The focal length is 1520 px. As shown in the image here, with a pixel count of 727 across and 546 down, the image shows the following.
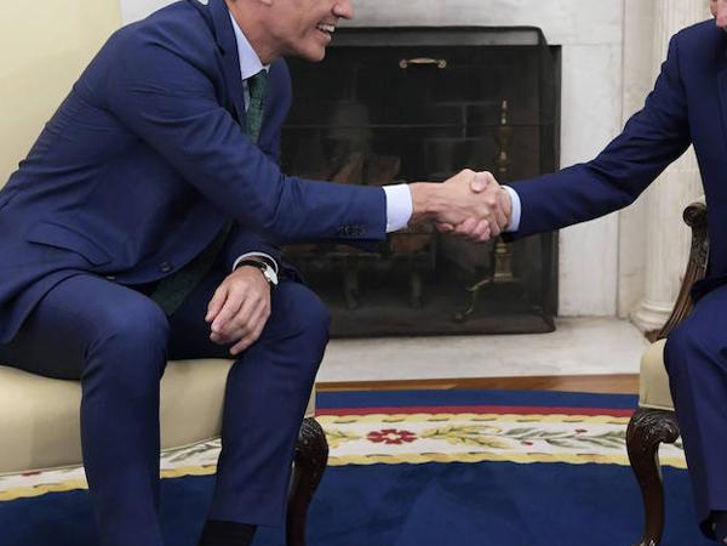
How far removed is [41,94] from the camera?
2830 millimetres

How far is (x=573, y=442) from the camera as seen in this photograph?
355 cm

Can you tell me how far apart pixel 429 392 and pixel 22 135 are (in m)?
1.53

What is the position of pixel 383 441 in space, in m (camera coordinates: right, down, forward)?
(0.05, 0.39, 3.59)

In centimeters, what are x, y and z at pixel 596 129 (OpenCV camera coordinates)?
(72, -44, 466)

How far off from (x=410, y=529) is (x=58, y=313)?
961 millimetres

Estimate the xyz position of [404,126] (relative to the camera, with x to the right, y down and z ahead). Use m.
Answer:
(0.12, -0.43, 4.50)

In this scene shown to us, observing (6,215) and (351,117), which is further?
(351,117)

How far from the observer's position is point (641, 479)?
2.76m

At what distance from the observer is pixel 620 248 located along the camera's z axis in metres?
4.73

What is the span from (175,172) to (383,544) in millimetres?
879

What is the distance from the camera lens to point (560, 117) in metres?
4.64

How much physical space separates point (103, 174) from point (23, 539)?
861 mm

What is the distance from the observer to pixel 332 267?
4.69 meters

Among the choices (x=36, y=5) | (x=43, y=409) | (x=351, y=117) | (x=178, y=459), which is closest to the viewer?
(x=43, y=409)

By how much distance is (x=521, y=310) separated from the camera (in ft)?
15.5

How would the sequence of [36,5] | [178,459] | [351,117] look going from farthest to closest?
[351,117] → [178,459] → [36,5]

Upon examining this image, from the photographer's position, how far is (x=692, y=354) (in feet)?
8.23

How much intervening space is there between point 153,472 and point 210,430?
18 centimetres

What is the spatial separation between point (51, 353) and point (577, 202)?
1.04m

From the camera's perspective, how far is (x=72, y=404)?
7.83ft
